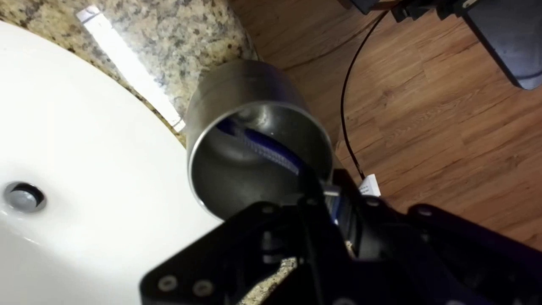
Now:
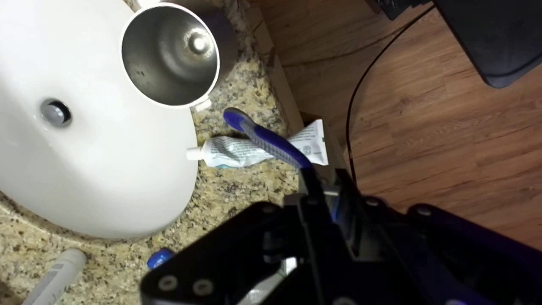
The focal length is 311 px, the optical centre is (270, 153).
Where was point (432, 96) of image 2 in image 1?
[414, 83]
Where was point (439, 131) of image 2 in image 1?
[424, 117]
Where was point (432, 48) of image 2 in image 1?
[407, 36]
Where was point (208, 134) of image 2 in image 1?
hidden
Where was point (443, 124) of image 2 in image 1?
[428, 110]
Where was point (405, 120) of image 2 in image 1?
[390, 111]
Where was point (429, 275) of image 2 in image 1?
on the gripper
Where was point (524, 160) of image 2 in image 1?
[506, 131]
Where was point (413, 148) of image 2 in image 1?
[401, 138]
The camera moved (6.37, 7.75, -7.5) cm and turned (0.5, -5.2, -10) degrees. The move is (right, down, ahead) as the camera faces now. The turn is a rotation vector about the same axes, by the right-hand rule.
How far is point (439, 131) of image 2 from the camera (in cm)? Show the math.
Same point in image 1: (424, 117)
Lens distortion: small
Corrected for the turn = (424, 117) rotated by (-0.5, 5.2, 10) degrees = (465, 149)
Disparity in x = 465 − 439 = 26 px
Pixels from centre = 465 − 270 = 195 px
Depth = (focal length × move right − pixels from centre × move ahead) ÷ disparity = (311 × 6.37 − 195 × (-7.5)) ÷ 26 = (1981.07 − (-1462.5)) ÷ 26 = 3443.57 ÷ 26 = 132.4 cm
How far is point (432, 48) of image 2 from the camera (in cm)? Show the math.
Same point in image 1: (407, 36)
Lens distortion: small
Corrected for the turn = (407, 36) rotated by (-0.5, 5.2, 10) degrees = (461, 63)
Disparity in x = 461 − 432 = 29 px
Pixels from centre = 461 − 270 = 191 px
Depth = (focal length × move right − pixels from centre × move ahead) ÷ disparity = (311 × 6.37 − 191 × (-7.5)) ÷ 29 = (1981.07 − (-1432.5)) ÷ 29 = 3413.57 ÷ 29 = 117.7 cm
